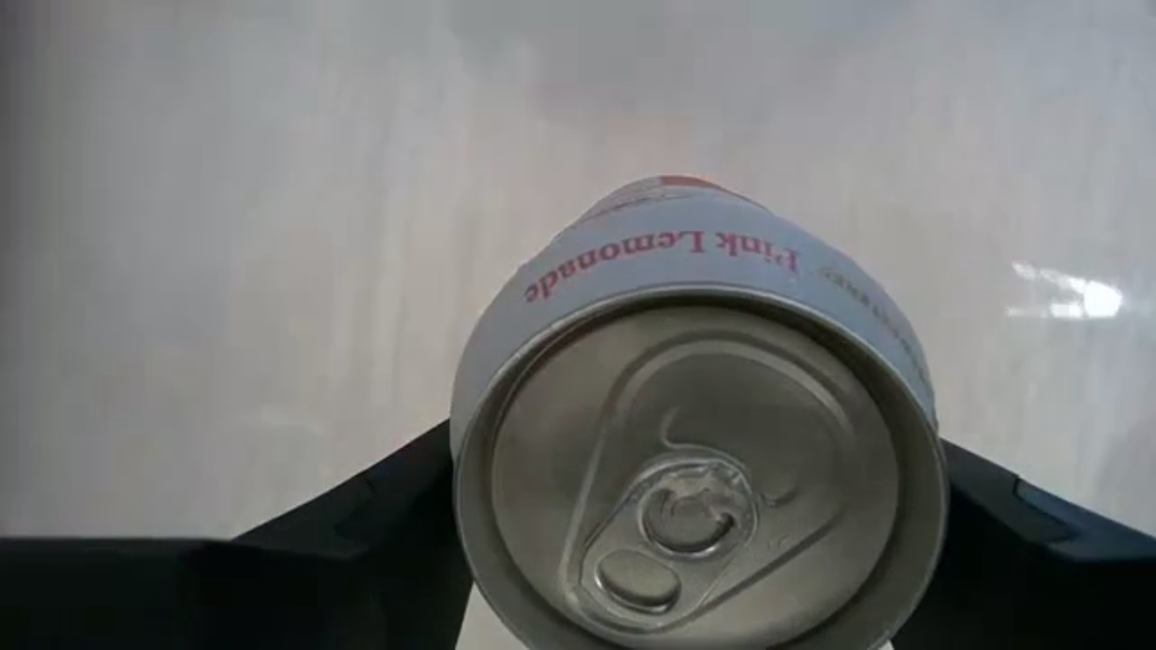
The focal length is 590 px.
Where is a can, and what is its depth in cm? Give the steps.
Location: (699, 477)
Opposite edges: (452, 411), (934, 414)
Apparent size = √((934 - 452)² + (414 - 411)²) = 482 px
True size ≈ 5.8 cm
Distance = focal length × true size / apparent size = 590 × 5.8 / 482 = 7.1 cm
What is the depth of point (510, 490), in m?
0.076
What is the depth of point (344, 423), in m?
0.221
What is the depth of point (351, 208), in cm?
21.8
